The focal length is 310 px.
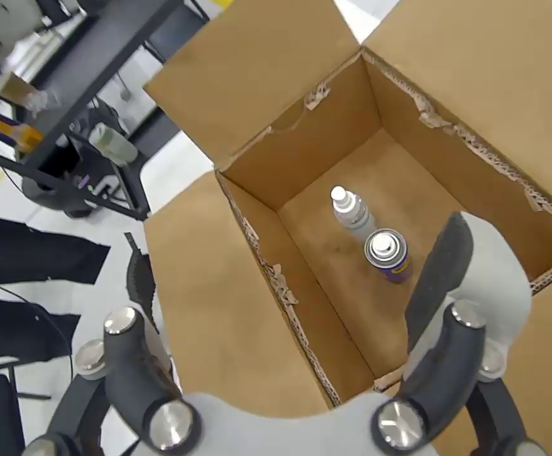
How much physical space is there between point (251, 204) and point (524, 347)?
1.052 feet

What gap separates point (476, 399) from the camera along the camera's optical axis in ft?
0.261

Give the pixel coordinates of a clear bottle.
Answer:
(351, 219)

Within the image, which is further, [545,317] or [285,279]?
[285,279]

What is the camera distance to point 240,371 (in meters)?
0.290

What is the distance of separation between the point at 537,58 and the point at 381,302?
30.9 centimetres

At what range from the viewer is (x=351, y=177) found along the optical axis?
1.507 ft

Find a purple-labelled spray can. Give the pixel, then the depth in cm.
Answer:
(388,256), 31.1 cm

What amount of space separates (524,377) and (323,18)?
1.228ft

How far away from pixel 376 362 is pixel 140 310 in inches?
14.16

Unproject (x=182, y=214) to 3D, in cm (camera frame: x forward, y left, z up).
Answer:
(38.6, 11.5, 1.4)

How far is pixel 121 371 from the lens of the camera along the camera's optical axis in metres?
0.074

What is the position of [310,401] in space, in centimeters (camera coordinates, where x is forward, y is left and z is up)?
(25.8, -2.7, -14.1)

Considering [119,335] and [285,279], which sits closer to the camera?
[119,335]

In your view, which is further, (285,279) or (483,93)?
(285,279)

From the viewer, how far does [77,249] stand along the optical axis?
0.981m

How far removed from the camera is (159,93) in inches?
13.40

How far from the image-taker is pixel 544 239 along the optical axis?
23.9 centimetres

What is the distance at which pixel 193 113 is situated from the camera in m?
0.358
